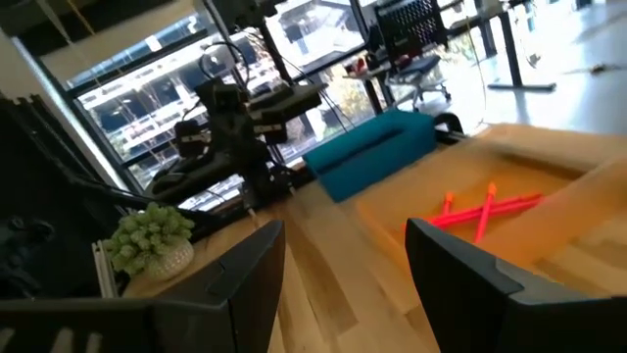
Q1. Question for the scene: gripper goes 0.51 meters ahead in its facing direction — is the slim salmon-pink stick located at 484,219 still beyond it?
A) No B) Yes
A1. A

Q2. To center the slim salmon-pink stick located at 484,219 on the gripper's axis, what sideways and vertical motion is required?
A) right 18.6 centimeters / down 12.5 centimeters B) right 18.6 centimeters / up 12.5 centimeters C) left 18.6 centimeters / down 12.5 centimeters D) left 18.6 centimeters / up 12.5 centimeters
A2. A

